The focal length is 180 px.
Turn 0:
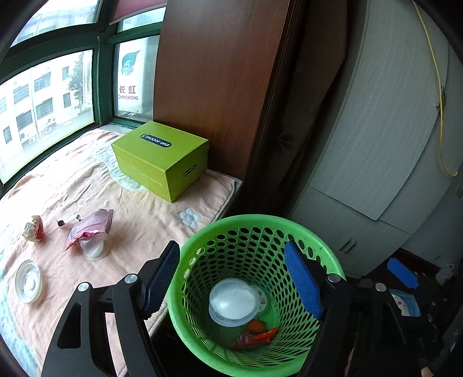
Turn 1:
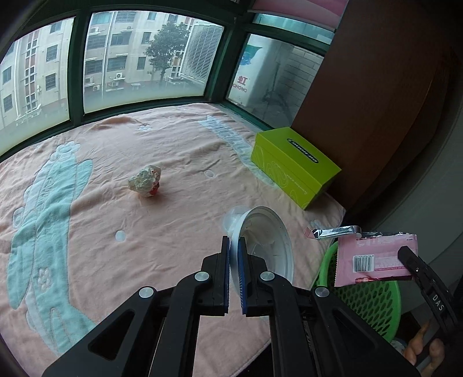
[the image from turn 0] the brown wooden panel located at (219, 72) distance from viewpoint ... 310 millimetres
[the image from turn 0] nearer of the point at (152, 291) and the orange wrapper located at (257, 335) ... the point at (152, 291)
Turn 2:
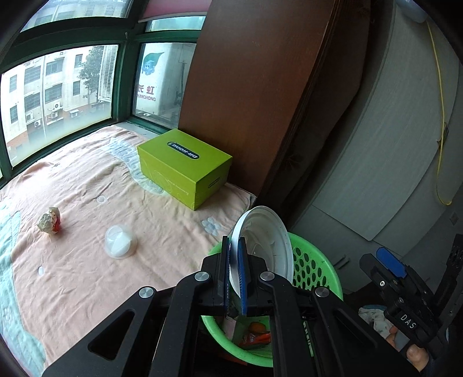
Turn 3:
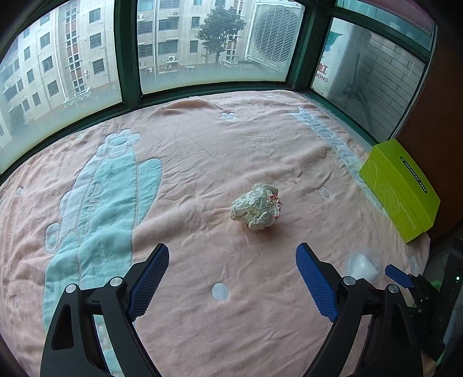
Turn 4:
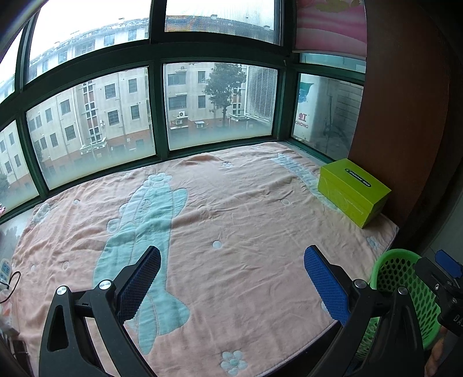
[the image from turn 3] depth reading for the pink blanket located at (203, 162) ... 290 millimetres
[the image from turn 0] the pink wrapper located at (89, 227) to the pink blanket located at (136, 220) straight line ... 100 millimetres
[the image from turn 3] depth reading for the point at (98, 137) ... 306 millimetres
